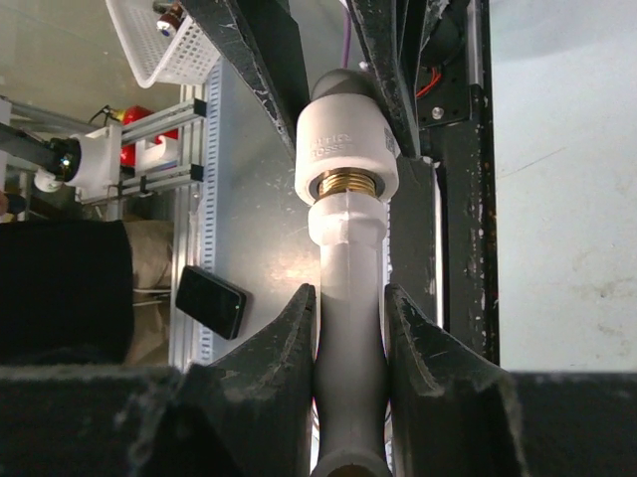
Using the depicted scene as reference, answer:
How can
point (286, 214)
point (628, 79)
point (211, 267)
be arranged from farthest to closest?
point (211, 267) > point (286, 214) > point (628, 79)

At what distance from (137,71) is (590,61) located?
2.281 feet

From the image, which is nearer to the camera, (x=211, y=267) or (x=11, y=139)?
(x=211, y=267)

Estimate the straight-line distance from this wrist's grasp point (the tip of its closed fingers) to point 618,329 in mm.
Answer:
363

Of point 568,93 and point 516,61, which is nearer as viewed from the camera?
point 568,93

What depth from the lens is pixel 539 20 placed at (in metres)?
0.45

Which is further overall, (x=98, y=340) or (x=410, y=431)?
(x=98, y=340)

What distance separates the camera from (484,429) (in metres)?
0.04

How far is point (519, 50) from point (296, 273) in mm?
407

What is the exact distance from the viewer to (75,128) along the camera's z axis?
1.98 metres

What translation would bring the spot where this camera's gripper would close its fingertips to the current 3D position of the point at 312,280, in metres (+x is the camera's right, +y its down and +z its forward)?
(-0.020, 0.042, 0.465)

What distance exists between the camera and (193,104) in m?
0.79

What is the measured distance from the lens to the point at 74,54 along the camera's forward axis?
1.83 meters

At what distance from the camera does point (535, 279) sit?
1.412 feet

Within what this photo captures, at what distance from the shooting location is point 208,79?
814 millimetres

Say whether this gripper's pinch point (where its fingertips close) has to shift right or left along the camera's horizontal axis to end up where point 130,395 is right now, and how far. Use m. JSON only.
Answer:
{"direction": "left", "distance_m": 0.027}

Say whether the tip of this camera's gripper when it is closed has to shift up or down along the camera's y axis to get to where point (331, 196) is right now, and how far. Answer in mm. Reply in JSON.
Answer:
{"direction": "up", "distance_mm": 32}

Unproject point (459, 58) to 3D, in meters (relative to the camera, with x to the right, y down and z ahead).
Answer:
(0.167, -0.215, 0.495)

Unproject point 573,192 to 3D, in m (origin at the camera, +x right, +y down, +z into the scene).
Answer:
(0.260, -0.047, 0.414)

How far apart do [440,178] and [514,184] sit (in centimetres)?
8.7

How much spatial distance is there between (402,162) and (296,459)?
1.585 feet

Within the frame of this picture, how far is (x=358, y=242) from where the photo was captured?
0.442 feet

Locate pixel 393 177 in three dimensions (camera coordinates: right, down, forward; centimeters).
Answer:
(2.6, -2.1, 14.7)

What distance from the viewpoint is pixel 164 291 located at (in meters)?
1.01

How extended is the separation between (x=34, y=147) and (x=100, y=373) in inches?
39.84

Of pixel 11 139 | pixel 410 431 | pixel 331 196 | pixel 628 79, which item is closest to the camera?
pixel 410 431

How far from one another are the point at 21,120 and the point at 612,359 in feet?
7.15
